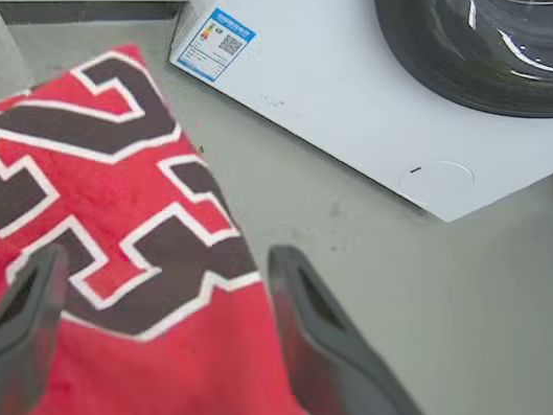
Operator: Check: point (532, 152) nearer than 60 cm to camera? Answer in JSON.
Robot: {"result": false}
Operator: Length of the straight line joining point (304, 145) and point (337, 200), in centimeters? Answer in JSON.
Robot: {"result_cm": 10.8}
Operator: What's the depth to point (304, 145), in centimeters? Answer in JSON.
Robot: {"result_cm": 91.4}
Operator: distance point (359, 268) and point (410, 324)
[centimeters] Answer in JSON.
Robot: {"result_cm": 11.7}
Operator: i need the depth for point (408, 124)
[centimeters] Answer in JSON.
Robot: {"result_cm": 83.7}
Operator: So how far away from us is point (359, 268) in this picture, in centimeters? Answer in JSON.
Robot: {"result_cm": 86.9}
